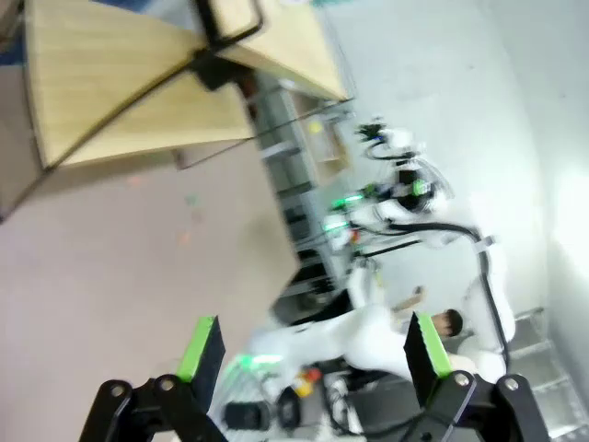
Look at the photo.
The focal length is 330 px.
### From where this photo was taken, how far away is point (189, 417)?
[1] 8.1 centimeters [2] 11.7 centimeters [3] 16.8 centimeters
[1] 8.1 centimeters

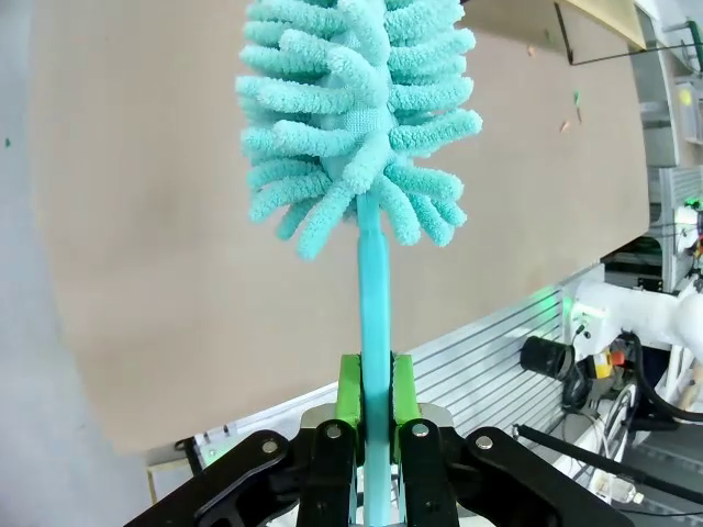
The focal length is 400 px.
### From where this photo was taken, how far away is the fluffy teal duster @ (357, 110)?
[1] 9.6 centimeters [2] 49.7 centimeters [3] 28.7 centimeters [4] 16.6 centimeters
[1] 9.6 centimeters

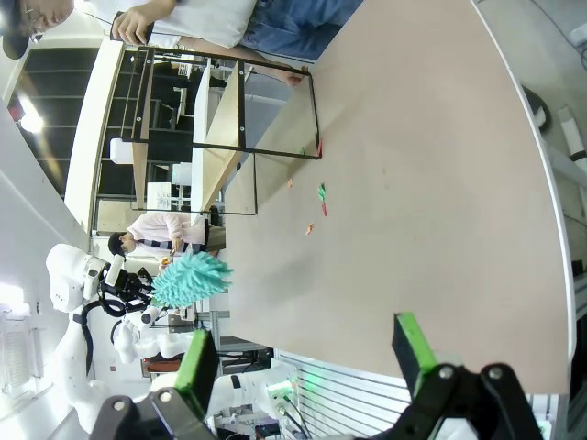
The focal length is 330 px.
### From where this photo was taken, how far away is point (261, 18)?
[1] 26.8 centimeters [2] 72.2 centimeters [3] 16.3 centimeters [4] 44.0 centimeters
[2] 72.2 centimeters

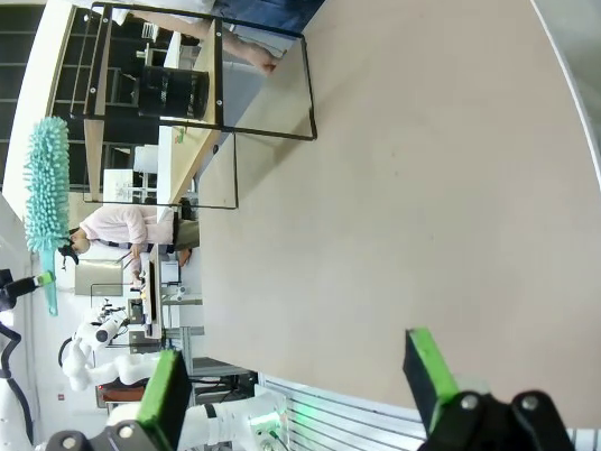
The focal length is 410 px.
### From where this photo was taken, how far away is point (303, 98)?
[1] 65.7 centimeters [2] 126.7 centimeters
[1] 65.7 centimeters

